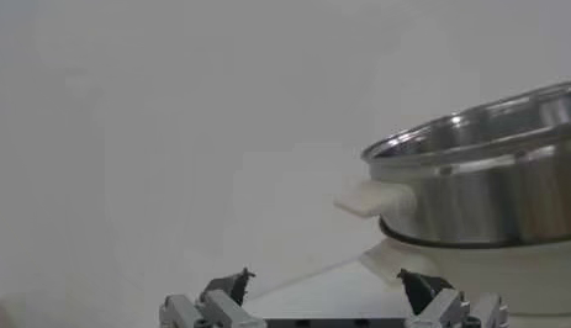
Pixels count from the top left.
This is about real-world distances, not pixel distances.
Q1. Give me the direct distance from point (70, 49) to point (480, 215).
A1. Roughly 64.0 cm in a straight line.

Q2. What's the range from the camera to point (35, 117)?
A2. Somewhere near 65.6 cm.

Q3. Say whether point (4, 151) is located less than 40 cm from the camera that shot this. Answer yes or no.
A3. No.

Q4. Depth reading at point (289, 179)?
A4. It's about 71.6 cm away.

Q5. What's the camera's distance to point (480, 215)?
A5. It's 25.9 cm away.

